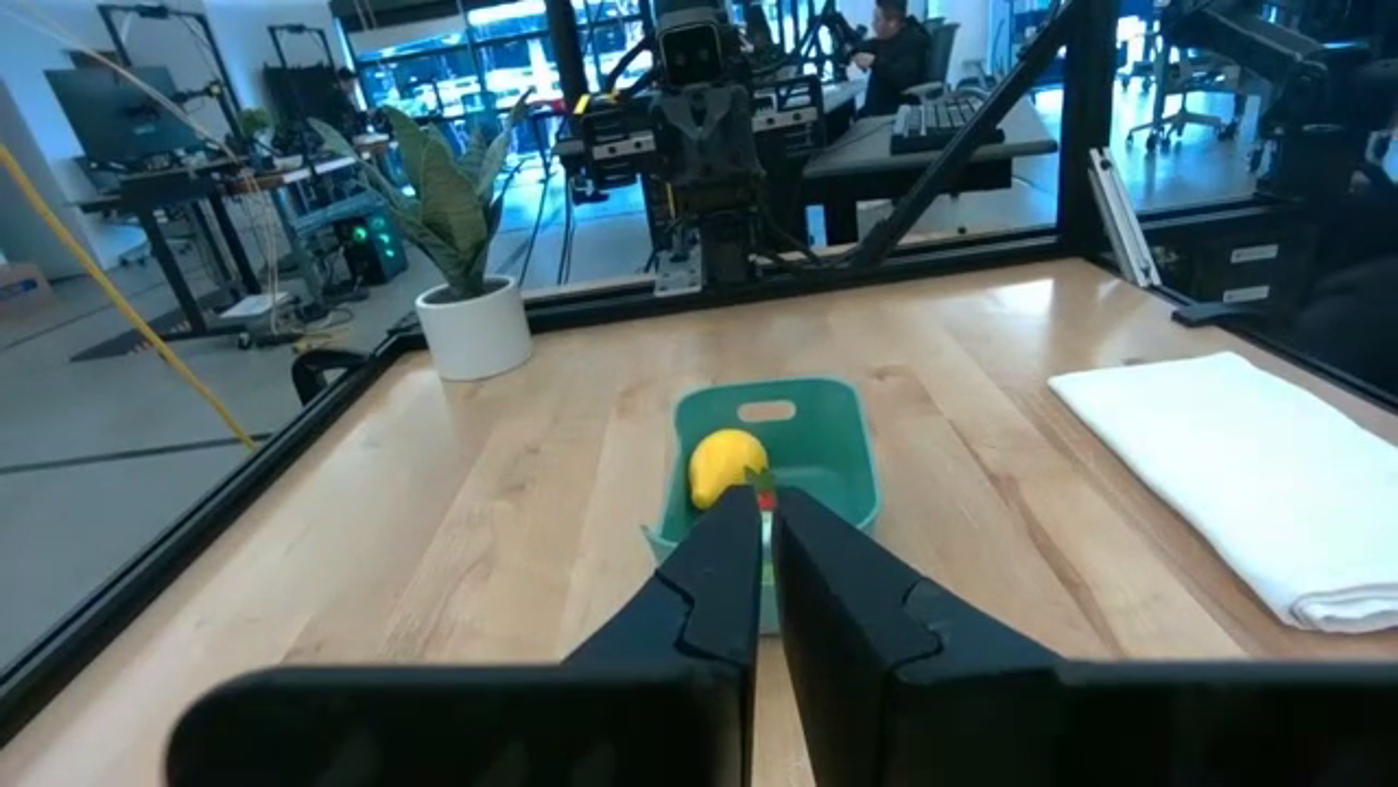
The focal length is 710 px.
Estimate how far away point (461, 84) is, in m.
4.68
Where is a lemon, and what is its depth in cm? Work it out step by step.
Location: (730, 451)
Edges: (690, 483), (755, 439)
Apparent size = √((755 − 690)² + (483 − 439)²) = 78 px
True size ≈ 4.5 cm
Depth = focal length × true size ÷ apparent size = 710 × 4.5 ÷ 78 = 41.0 cm
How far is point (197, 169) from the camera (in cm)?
361.1
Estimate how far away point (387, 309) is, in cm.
407.9
